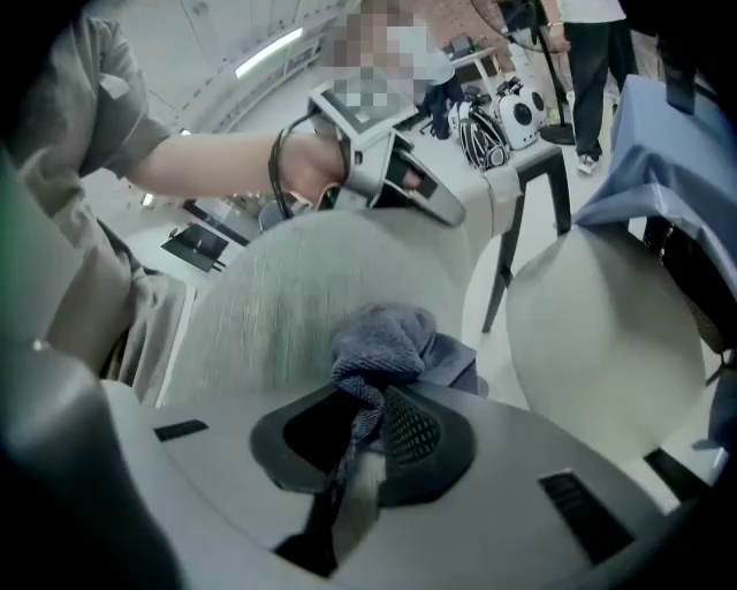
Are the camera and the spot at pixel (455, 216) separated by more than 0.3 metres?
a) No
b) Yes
a)
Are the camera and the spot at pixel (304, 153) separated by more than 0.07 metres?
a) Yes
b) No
a)
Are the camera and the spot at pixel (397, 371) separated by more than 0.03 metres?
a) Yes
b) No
a)
